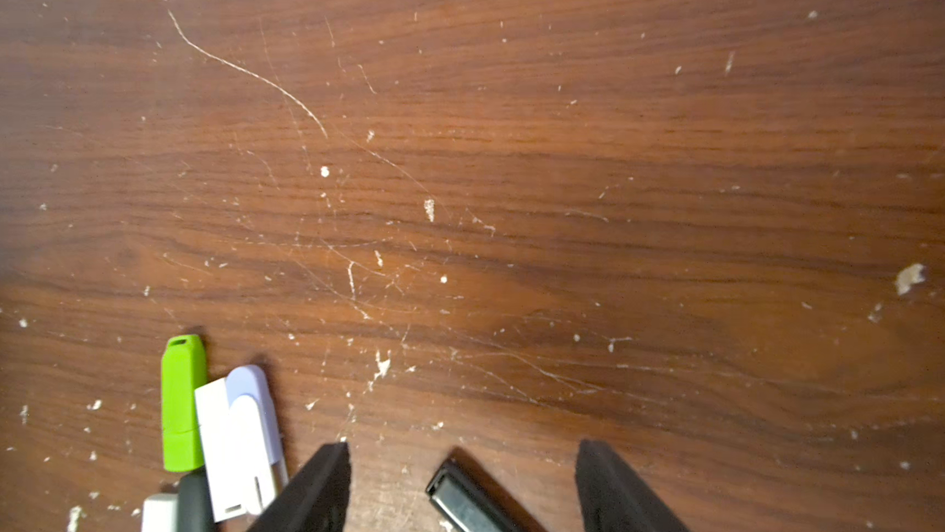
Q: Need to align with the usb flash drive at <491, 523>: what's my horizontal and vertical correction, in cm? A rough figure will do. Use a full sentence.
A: To line the gripper up with the usb flash drive at <491, 523>, it should move 1 cm to the right and 6 cm down.
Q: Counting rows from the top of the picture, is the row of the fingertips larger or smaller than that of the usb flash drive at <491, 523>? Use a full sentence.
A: The row number is smaller for the fingertips.
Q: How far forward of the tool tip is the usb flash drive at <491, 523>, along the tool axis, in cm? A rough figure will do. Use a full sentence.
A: The forward distance from the fingertips along the gripper's pointing direction to the usb flash drive at <491, 523> is 2 cm.
